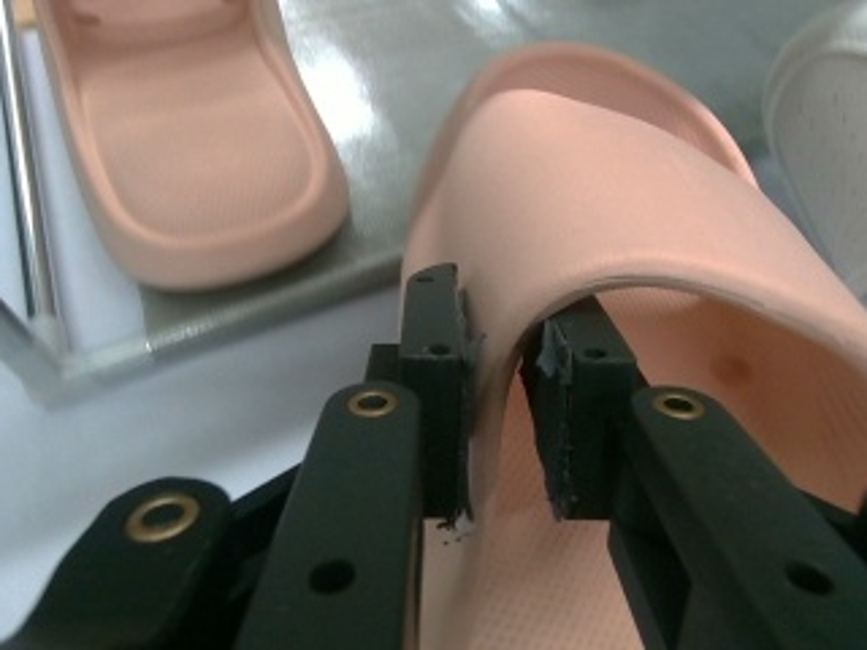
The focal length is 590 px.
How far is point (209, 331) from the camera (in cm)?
19.7
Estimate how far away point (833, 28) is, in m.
0.18
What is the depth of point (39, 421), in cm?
18.1
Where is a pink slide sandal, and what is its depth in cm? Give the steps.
Position in the image: (204, 161)
Opposite edges: (73, 162), (302, 86)
Size in pixels = sqrt((302 - 73)**2 + (162 - 86)**2) = 241 px
Real size ~ 8.6 cm
Depth = focal length * real size / size in pixels = 590 * 8.6 / 241 = 21.1 cm
